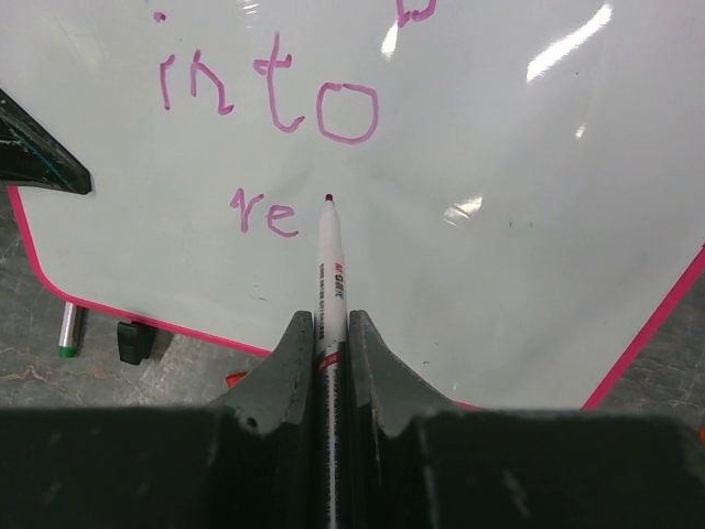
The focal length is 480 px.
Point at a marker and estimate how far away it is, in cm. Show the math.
Location: (74, 313)
Endpoints: (66, 357), (74, 304)
Size in pixels = sqrt((74 - 66)^2 + (357 - 304)^2) = 54 px
True size: about 3.5 cm
Distance = focal length * true size / size in pixels = 480 * 3.5 / 54 = 31.1 cm
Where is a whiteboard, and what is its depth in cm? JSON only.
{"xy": [538, 140], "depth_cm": 19.2}
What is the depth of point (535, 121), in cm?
18.9
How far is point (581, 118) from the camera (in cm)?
18.4
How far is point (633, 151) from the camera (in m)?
0.187
